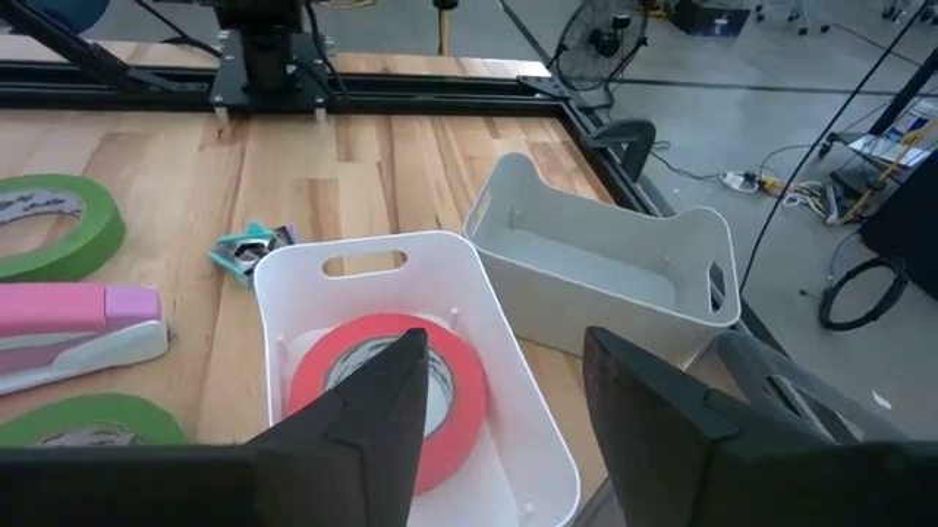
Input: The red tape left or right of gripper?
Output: Left
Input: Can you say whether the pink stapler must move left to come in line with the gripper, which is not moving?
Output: No
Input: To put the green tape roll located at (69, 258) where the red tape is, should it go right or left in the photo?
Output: Right
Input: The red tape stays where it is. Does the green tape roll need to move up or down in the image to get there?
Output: Down
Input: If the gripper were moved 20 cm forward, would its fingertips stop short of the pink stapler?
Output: No
